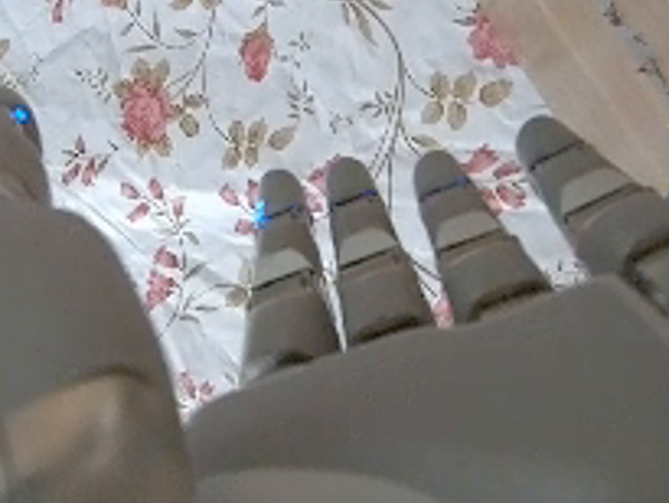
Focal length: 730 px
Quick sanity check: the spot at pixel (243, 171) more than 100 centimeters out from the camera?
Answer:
No.
